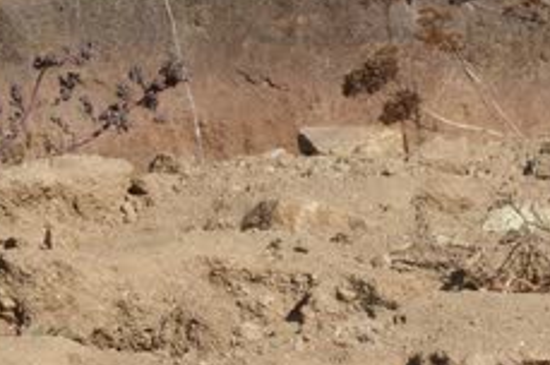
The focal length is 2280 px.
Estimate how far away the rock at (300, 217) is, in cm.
644.9
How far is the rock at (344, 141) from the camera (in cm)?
792.2
